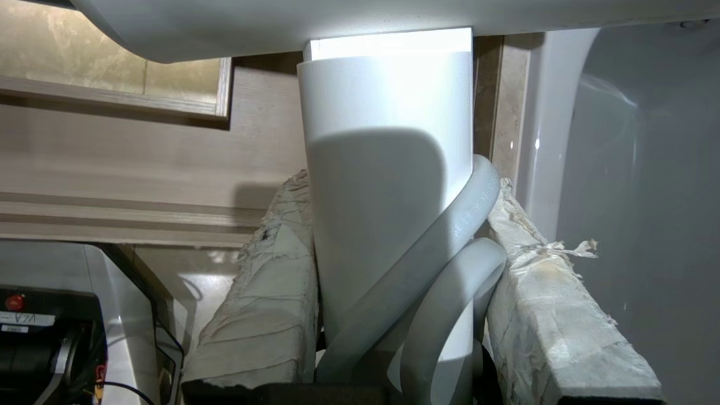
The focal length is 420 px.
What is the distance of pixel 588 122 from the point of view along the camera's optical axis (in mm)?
1058

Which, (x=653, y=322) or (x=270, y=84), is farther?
(x=653, y=322)

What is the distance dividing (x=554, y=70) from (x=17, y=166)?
34.67 inches

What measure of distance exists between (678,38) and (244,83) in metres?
0.877

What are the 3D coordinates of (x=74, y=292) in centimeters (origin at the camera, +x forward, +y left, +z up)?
(75.9, 52.2, -16.5)

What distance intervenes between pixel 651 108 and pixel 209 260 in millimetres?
1178

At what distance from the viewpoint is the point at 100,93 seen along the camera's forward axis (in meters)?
0.629

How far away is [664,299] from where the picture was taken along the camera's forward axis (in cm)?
104.4

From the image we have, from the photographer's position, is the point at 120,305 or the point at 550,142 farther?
the point at 120,305

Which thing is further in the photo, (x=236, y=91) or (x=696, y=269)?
(x=696, y=269)

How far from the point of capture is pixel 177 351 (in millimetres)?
866

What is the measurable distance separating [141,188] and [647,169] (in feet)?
3.915

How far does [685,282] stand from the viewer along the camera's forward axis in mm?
1004

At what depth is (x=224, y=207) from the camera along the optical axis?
2.669 feet

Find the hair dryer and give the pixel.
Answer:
(386, 187)

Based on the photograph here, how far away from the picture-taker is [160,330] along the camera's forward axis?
0.843 metres

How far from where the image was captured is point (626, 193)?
1106mm

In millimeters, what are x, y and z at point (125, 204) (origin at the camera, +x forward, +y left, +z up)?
(757, 425, -4)
